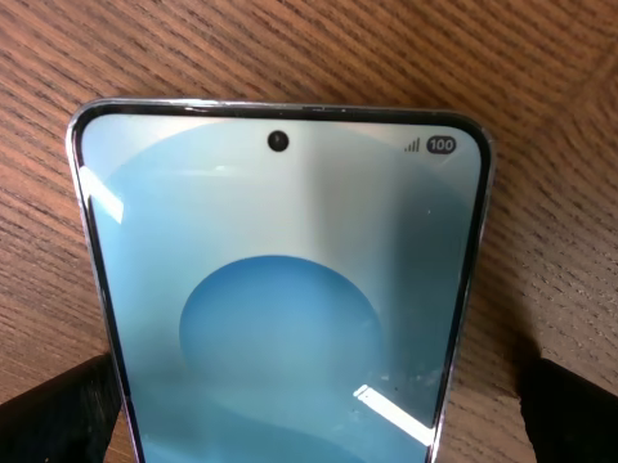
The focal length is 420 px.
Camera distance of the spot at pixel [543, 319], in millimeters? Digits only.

89

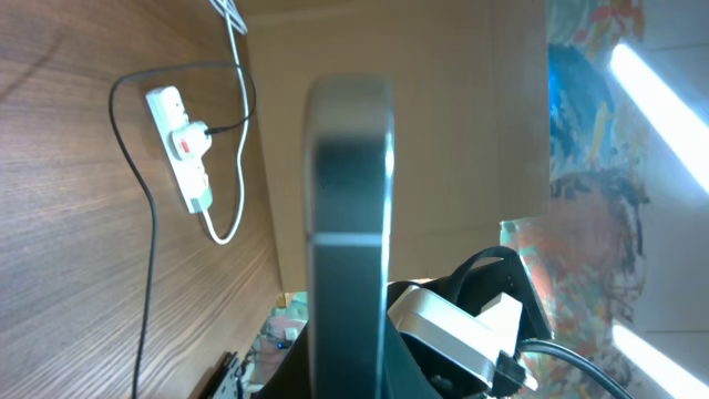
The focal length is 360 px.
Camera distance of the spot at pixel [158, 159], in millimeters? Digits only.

535

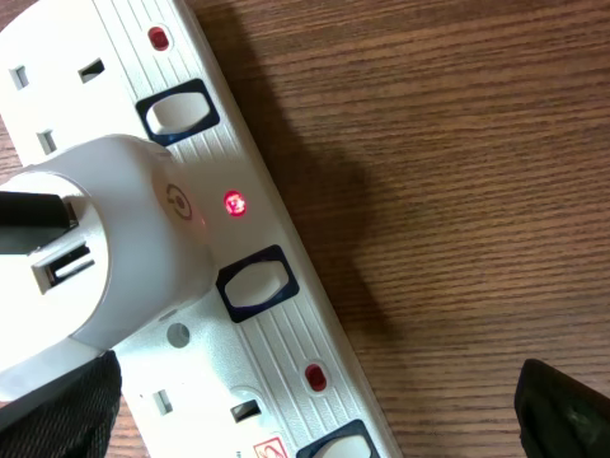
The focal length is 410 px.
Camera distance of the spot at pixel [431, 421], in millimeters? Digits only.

128

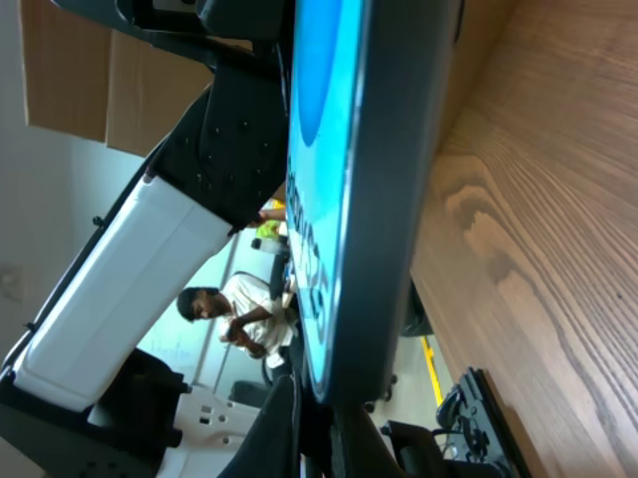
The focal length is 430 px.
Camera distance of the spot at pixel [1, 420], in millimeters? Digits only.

268

